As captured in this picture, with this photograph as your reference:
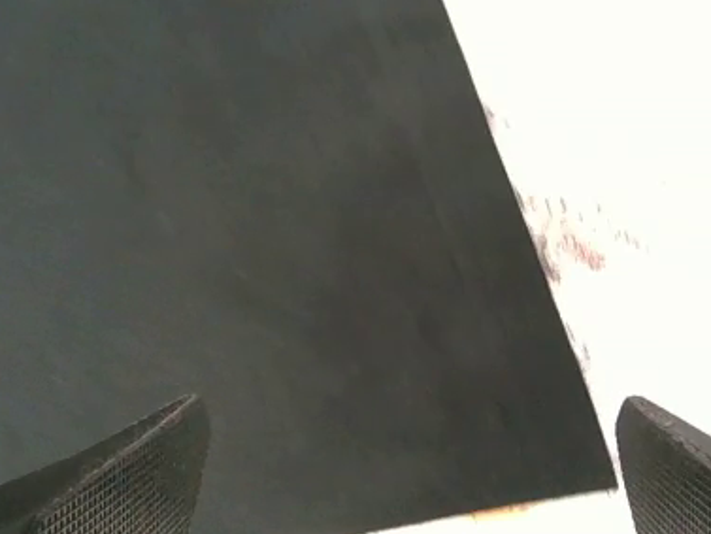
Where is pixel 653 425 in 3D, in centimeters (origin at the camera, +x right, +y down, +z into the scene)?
(5.2, 2.7, 12.3)

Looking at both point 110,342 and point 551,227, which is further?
point 110,342

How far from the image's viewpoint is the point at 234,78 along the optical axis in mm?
189

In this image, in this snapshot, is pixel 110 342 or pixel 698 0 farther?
pixel 110 342

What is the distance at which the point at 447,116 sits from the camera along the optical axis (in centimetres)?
18.0

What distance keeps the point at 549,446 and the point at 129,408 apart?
12.5 cm

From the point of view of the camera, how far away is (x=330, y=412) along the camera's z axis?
0.21 metres

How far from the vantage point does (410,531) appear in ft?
0.72

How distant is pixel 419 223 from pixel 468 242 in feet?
0.04

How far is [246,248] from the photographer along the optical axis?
0.662 feet

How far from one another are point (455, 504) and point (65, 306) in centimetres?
12.7

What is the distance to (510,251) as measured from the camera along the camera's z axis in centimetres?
18.7

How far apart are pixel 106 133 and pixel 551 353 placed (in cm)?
13.0

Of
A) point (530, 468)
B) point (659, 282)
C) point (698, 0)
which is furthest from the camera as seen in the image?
point (530, 468)

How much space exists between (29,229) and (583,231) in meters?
0.15

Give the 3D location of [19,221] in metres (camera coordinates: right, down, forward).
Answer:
(-0.093, -0.012, 0.214)

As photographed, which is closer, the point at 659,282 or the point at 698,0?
the point at 698,0

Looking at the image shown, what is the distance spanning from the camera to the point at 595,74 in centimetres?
17.0

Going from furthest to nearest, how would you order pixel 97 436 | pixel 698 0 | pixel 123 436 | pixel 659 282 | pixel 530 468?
pixel 97 436, pixel 530 468, pixel 659 282, pixel 698 0, pixel 123 436

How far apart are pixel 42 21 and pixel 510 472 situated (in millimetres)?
171

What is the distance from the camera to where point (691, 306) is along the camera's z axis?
181 mm

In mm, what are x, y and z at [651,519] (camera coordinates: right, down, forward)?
(52, 44, 123)

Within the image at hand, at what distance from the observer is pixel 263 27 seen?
184 mm
